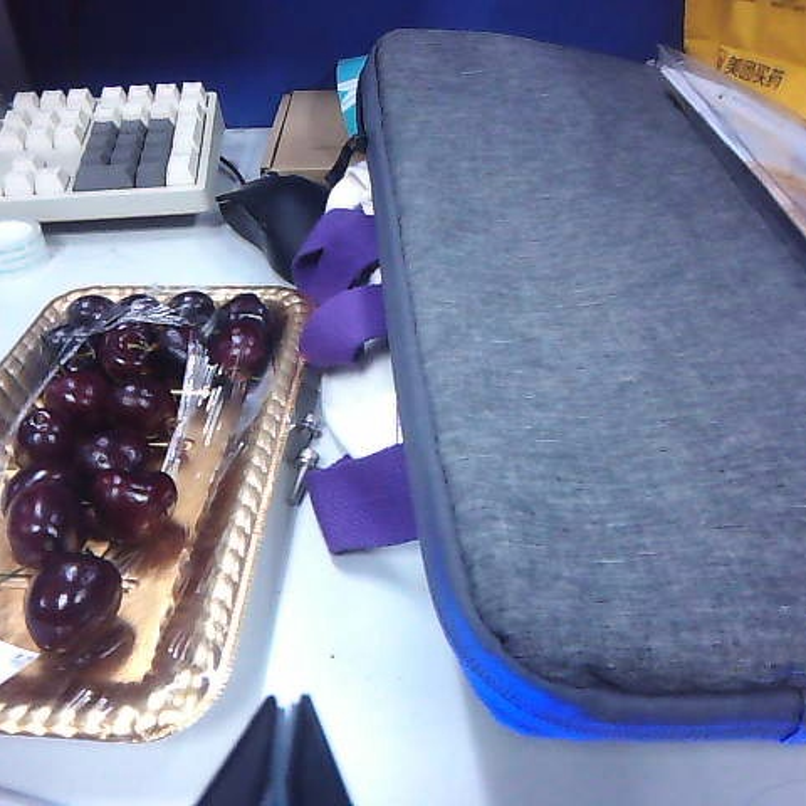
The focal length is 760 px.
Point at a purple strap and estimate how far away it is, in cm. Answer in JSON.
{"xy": [360, 496], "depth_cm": 27.4}
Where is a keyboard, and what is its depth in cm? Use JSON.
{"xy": [54, 155], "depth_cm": 50.7}
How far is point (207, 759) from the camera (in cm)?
22.6
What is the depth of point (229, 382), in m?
0.33
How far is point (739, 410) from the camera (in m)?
0.23
